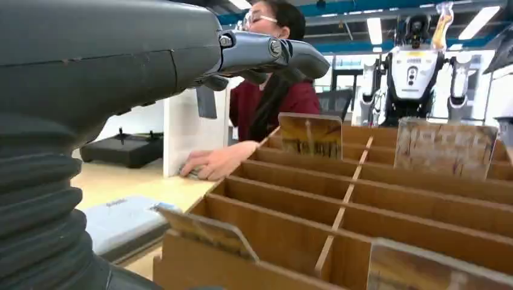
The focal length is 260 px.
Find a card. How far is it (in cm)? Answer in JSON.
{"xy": [310, 132], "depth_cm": 21.2}
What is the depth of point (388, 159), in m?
0.212
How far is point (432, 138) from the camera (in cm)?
17.5
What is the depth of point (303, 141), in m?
0.219
